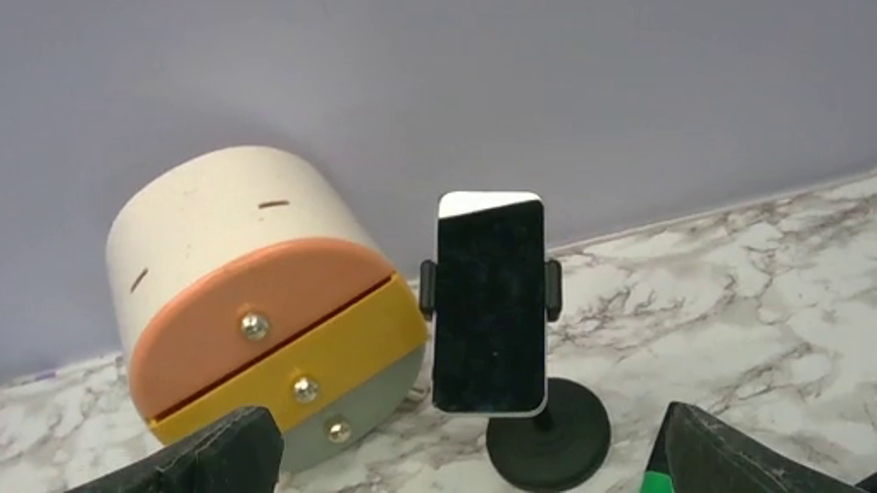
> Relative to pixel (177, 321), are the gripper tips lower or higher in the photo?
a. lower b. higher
a
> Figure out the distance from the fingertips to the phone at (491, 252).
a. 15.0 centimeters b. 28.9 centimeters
b
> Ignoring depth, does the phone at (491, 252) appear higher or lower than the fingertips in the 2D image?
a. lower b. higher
b
